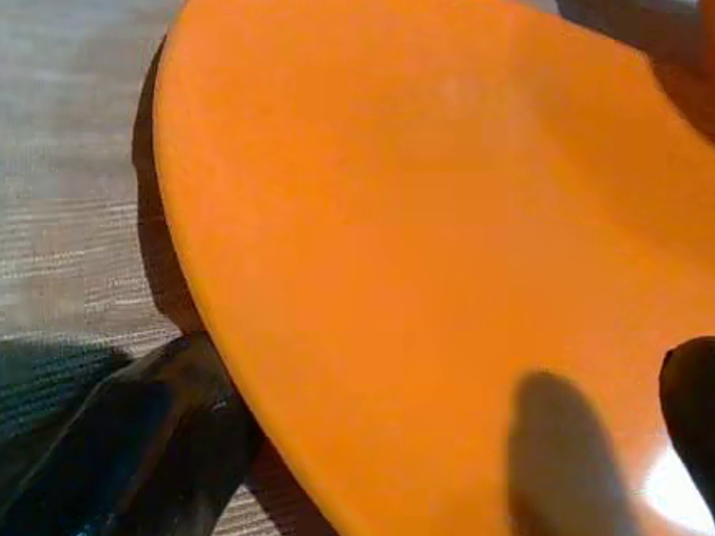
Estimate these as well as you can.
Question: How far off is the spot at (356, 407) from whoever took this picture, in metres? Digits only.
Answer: 0.10

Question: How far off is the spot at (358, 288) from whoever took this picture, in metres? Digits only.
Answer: 0.12

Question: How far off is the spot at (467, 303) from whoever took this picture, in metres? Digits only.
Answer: 0.12

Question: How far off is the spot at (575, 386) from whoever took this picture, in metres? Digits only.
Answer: 0.12

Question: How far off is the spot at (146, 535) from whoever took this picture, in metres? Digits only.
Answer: 0.07

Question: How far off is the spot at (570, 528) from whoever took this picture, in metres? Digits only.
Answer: 0.10

